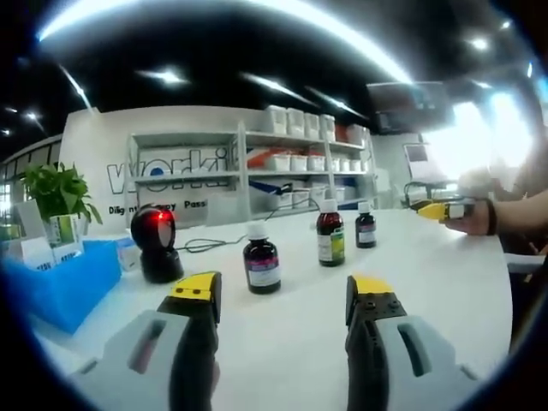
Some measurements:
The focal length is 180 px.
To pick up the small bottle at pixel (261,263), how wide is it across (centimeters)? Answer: Approx. 4.3 cm
